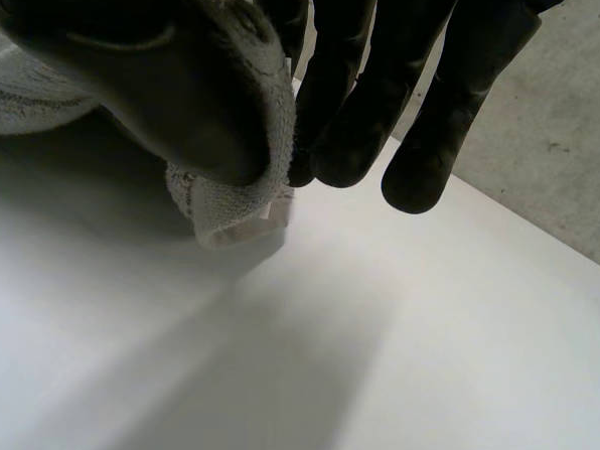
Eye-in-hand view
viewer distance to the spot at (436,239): 18 in.
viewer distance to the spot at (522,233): 22 in.
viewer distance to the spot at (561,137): 22 in.
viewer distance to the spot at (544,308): 17 in.
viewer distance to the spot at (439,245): 18 in.
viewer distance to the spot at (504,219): 22 in.
